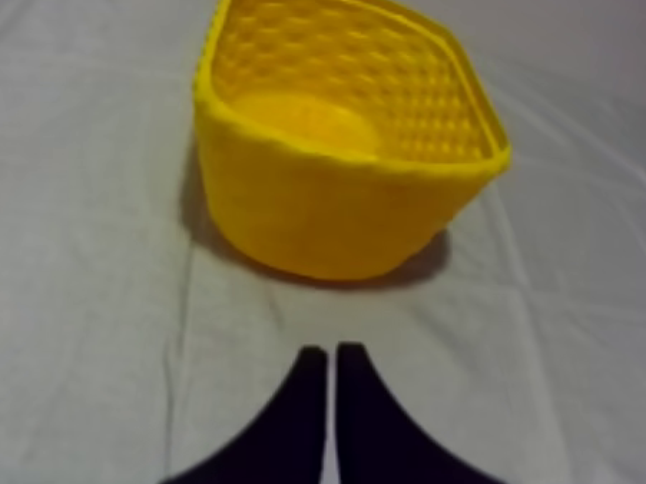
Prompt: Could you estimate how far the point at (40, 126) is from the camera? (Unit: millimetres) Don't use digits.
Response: Three hundred sixty-eight millimetres

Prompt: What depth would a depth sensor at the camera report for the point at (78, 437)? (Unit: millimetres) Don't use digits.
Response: Two hundred thirty-six millimetres

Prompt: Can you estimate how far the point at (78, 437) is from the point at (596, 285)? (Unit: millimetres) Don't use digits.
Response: Three hundred seventy-eight millimetres

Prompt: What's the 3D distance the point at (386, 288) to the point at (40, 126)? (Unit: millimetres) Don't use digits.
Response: Two hundred seventy-four millimetres

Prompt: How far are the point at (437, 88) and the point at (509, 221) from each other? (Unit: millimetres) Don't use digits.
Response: One hundred twenty-one millimetres

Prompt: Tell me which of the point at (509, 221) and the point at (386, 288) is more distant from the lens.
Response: The point at (509, 221)

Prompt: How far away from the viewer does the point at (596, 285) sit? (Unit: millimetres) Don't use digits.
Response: Four hundred three millimetres

